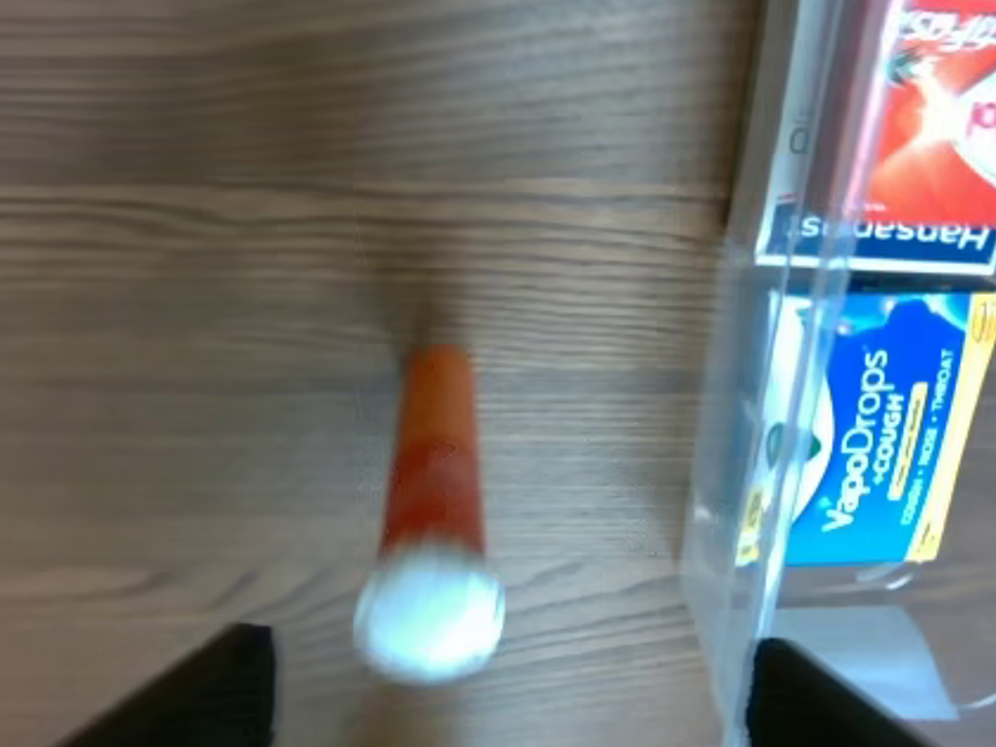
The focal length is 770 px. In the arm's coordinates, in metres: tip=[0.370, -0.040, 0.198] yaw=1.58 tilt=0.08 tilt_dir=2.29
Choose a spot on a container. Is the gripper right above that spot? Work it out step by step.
Container: at (992, 639)
Going straight down, the gripper lands at: (475, 268)
Gap right in the image: about 0.251 m
Gap up in the image: about -0.187 m
Image right, in the arm's axes = (cos(yaw), sin(yaw)) = (cos(1.58), sin(1.58)) = (-0.009, 1.000)
Image up, in the arm's axes = (-sin(yaw), cos(yaw)) = (-1.000, -0.009)
Move = gap right * image right + gap up * image up = 0.251 * (-0.009, 1.000) + (-0.187) * (-1.000, -0.009) = (0.185, 0.253) m
Goal = tip + move = (0.370, -0.040) + (0.185, 0.253) = (0.555, 0.213) m
Length of the move = sqrt(0.185^2 + 0.253^2) = 0.313 m
Lined up (within 0.02 m)? 0.313 >= 0.02, so no
